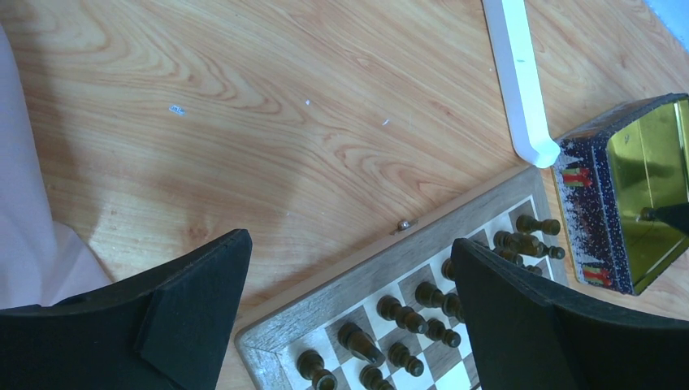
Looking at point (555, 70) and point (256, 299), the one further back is point (555, 70).
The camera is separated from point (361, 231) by 266 millimeters.
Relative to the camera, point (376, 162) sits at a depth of 270 millimeters.
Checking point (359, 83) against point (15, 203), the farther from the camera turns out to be point (359, 83).
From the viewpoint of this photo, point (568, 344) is 68 millimeters away.
